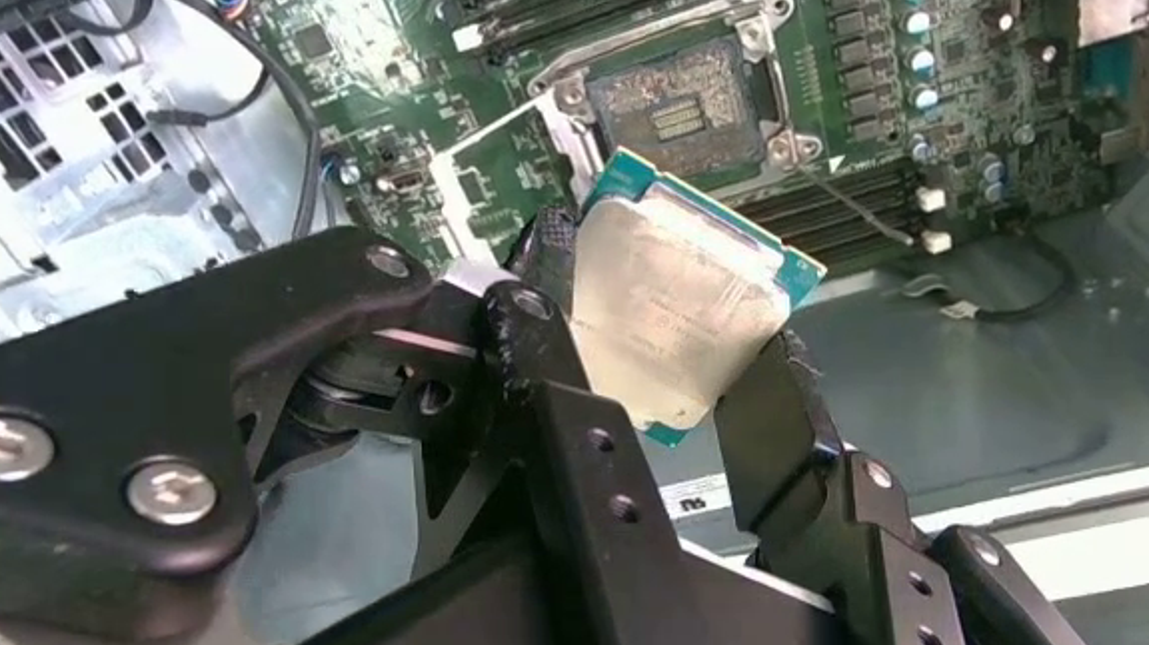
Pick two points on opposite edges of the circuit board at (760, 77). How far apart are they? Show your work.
Physical size ~ 31.0 cm
Edge pixels: (298, 77), (1130, 77)
Apparent size = 1130 - 298 = 832 px
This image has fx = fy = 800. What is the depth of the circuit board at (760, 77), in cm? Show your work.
Depth = focal length * physical size / apparent size = 800 * 31.0 / 832 = 29.8 cm
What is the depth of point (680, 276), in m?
0.143
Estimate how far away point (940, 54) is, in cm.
29.3
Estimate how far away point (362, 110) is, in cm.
31.1
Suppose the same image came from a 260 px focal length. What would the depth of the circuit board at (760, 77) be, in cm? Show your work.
Depth = focal length * physical size / apparent size = 260 * 31.0 / 832 = 9.7 cm
